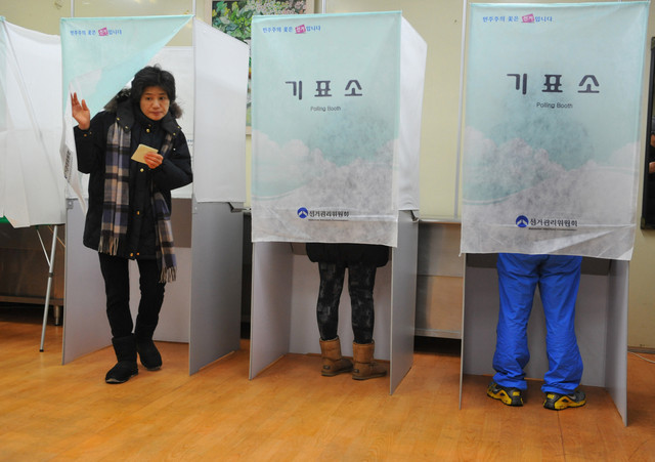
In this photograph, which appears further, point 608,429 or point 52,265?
point 52,265

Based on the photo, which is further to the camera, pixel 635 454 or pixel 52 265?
pixel 52 265

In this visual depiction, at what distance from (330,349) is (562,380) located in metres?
1.08

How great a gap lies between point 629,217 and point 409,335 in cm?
124

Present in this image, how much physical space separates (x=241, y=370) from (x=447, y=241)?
53.2 inches

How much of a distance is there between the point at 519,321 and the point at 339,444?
3.28ft

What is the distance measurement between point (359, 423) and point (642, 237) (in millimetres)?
2343

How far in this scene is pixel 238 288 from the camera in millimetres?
3605

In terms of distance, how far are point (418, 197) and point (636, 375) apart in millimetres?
1449

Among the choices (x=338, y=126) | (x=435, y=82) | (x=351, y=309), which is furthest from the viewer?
(x=435, y=82)

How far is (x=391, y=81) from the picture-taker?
274cm

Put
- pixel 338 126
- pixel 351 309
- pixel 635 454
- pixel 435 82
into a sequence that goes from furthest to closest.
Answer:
1. pixel 435 82
2. pixel 351 309
3. pixel 338 126
4. pixel 635 454

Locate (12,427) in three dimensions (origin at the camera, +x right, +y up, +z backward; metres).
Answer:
(-1.16, -0.73, -2.38)

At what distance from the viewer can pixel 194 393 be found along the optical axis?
284 centimetres

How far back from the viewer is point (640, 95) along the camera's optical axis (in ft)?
8.12

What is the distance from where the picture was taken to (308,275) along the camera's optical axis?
361 centimetres

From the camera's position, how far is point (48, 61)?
358cm

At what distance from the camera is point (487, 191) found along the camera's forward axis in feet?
8.55

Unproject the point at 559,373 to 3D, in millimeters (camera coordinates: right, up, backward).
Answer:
(989, -607, -2748)

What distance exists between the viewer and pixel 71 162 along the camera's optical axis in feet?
9.78

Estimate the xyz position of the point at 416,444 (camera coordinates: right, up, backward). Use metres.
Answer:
(0.32, -0.76, -2.31)

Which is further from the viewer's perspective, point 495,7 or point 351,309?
point 351,309

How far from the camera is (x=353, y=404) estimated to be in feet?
9.07
